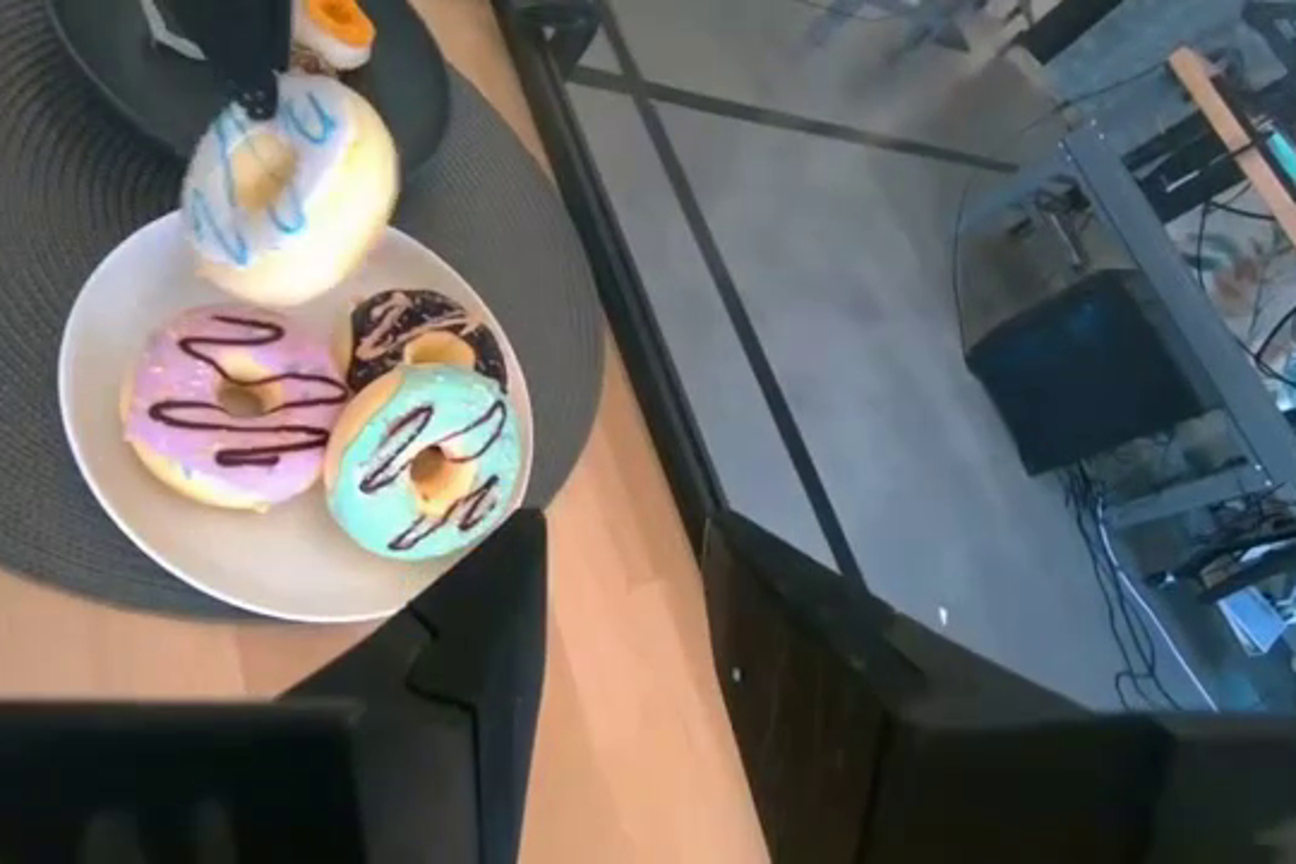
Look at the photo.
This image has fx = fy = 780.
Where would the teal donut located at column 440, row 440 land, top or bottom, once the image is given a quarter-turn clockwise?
Top
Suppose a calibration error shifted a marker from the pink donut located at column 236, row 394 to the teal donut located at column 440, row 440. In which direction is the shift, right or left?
Right
